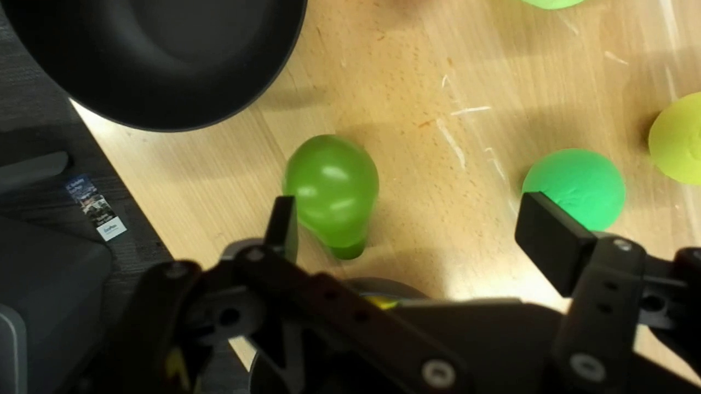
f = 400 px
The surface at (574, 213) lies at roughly 9.9in from the camera.
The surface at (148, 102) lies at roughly 10.4in from the camera.
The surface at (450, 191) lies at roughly 11.9in from the camera.
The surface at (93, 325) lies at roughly 48.0in from the camera.
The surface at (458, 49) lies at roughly 11.0in from the camera.
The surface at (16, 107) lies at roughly 43.6in from the camera.
